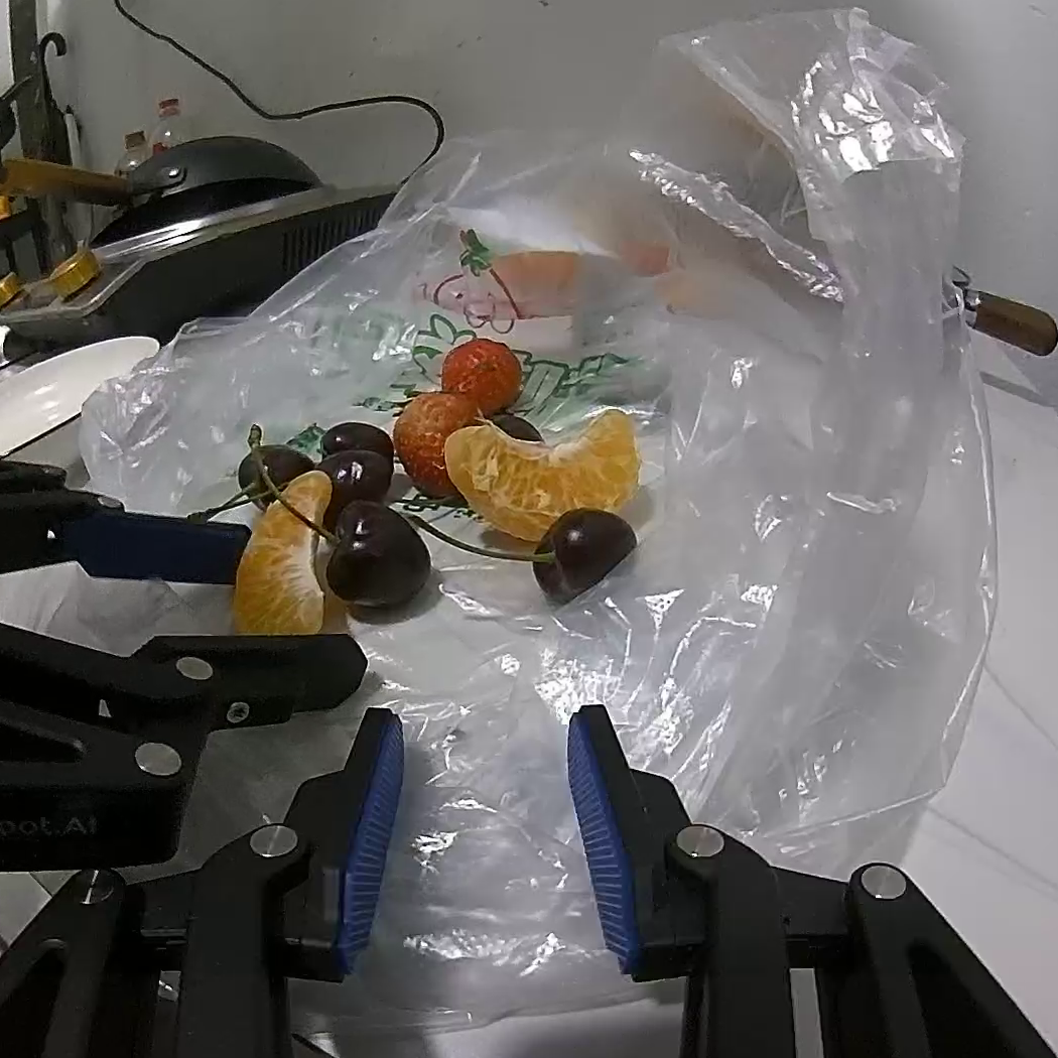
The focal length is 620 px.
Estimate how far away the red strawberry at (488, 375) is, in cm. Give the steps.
True size ≈ 3.5 cm
Edge pixels: (449, 350), (518, 394)
Size in the image = √((518 - 449)² + (394 - 350)²) = 82 px
Distance = focal length · true size / size in the image = 620 · 3.5 / 82 = 26.5 cm
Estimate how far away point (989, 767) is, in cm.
11.0
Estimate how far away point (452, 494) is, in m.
0.20
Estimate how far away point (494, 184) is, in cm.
23.2
